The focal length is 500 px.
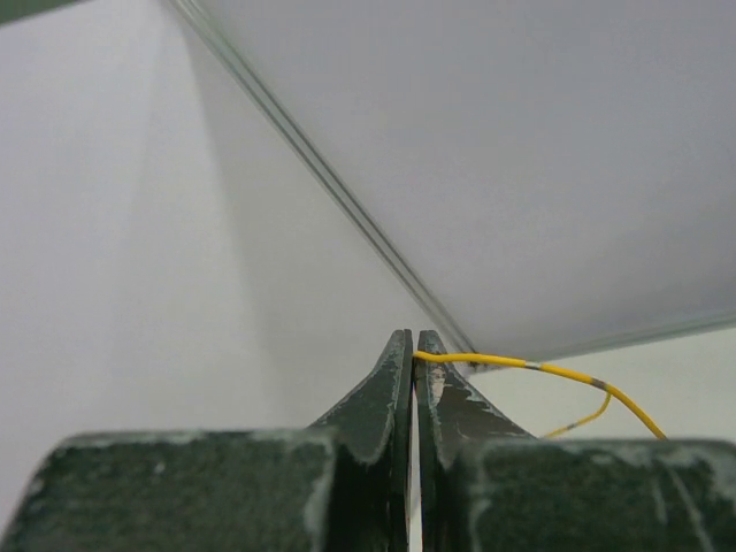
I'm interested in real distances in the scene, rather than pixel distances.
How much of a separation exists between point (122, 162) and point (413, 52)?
45.6 cm

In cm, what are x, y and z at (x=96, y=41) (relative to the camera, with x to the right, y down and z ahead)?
(-39.7, -34.5, 77.5)

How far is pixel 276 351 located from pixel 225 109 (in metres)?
0.43

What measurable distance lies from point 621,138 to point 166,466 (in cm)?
79.1

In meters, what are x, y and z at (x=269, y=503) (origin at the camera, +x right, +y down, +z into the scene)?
(-0.006, 0.014, 0.031)

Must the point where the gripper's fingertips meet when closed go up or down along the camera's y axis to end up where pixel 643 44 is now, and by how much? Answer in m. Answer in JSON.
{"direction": "up", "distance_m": 0.320}

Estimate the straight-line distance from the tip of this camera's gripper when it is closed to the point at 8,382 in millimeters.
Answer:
613

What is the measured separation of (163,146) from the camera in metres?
0.80

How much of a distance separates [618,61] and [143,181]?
688 millimetres

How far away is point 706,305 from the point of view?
78.5 cm

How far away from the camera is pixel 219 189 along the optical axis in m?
0.84

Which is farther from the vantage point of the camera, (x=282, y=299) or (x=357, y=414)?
(x=282, y=299)

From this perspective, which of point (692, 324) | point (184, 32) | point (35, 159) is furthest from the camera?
point (184, 32)

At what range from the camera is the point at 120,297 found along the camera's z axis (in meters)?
0.69

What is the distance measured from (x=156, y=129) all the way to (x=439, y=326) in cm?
65.5

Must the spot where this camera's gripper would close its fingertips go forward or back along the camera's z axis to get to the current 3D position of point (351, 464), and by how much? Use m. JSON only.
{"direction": "back", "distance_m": 0.109}

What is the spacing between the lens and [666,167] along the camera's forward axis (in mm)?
684

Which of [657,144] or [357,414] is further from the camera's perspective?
[657,144]

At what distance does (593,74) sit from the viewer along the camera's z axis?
656 mm

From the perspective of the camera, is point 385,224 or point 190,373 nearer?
point 190,373

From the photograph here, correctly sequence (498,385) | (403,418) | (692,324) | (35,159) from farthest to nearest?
(498,385)
(692,324)
(35,159)
(403,418)

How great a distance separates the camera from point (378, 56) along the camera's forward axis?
78.8cm

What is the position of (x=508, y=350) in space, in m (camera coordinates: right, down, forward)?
(0.312, 0.164, 1.071)

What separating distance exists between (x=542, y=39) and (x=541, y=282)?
435 mm

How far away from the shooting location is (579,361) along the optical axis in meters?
0.88

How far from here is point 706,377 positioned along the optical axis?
67.2 cm

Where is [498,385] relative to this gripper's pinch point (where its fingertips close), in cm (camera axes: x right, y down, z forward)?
(25.0, 20.3, 83.2)
